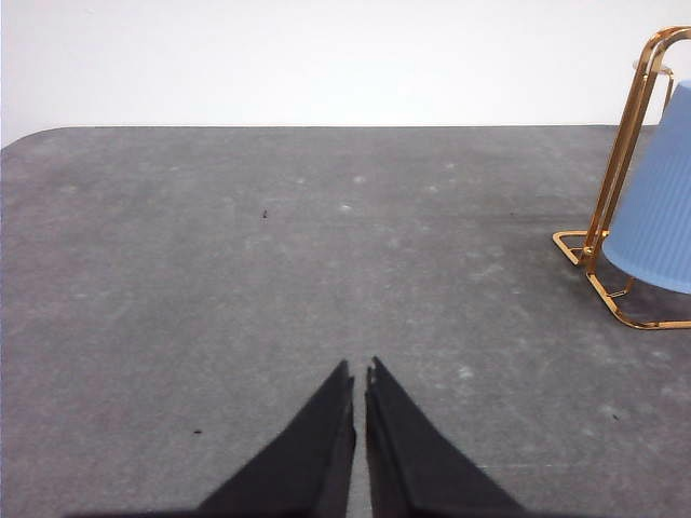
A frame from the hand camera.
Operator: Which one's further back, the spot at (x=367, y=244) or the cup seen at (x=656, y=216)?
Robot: spot at (x=367, y=244)
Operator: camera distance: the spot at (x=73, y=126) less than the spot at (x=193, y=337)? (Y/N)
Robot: N
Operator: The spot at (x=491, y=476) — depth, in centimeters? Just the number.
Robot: 23.3
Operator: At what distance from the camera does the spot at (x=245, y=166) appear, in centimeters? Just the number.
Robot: 57.1
